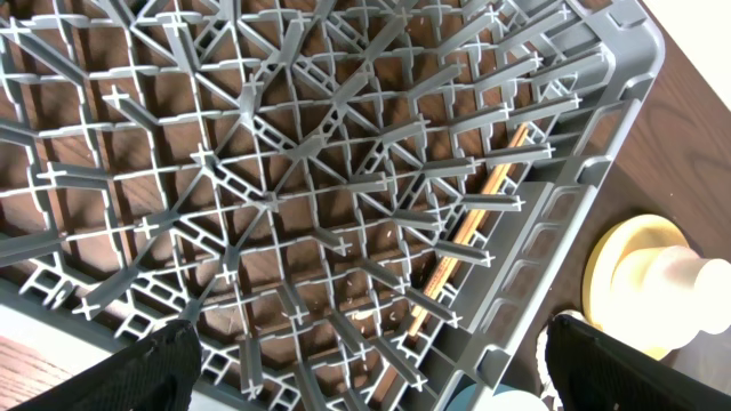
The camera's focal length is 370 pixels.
[INFO] excess range of the surface at (695, 206) relative to the surface at (551, 365) (inches): 16.5
[INFO] the surface at (376, 41) depth from viewpoint (inches): 12.3
[INFO] the surface at (499, 42) observed depth (inches): 14.8
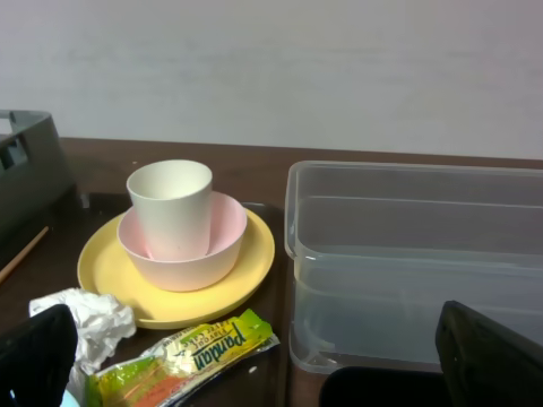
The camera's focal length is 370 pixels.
[INFO] excess range of the surface at (74, 211) relative to the surface at (407, 285) (inches): 8.2
[INFO] the surface at (88, 377) depth from viewpoint (inches): 9.3
[INFO] the surface at (25, 352) observed depth (inches): 2.9
